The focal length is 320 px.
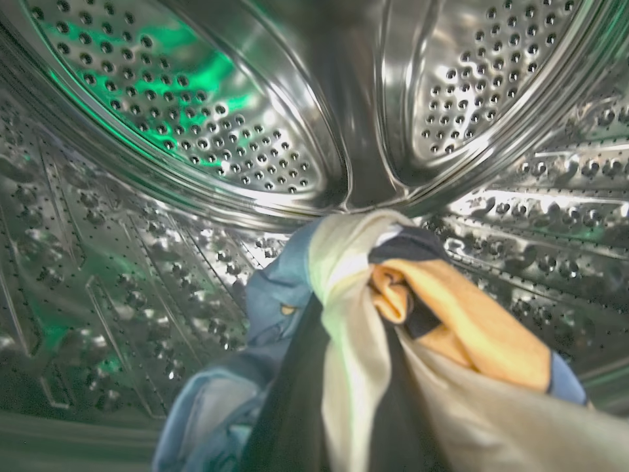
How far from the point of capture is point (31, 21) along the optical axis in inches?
8.49

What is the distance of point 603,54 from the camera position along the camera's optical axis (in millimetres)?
214

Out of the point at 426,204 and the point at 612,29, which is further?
the point at 426,204

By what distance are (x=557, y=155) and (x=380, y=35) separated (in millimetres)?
177

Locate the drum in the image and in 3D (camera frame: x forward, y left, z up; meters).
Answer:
(198, 130), at (0.294, 0.101, 0.092)

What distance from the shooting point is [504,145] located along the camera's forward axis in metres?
0.287

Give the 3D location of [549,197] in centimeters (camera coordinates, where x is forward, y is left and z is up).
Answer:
(24.4, -19.3, 3.1)

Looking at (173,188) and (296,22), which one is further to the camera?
(173,188)

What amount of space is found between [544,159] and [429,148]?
101 mm

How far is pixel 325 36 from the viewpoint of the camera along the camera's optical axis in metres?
0.231

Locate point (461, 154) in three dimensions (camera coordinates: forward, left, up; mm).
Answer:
(302, -144, 80)

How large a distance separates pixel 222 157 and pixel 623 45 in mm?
338

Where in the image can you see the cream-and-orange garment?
(460, 328)

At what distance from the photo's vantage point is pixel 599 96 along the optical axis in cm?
22.2

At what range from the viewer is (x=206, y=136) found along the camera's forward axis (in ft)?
0.973

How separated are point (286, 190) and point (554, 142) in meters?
0.250

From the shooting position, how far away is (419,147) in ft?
0.992

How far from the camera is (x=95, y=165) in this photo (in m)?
0.283
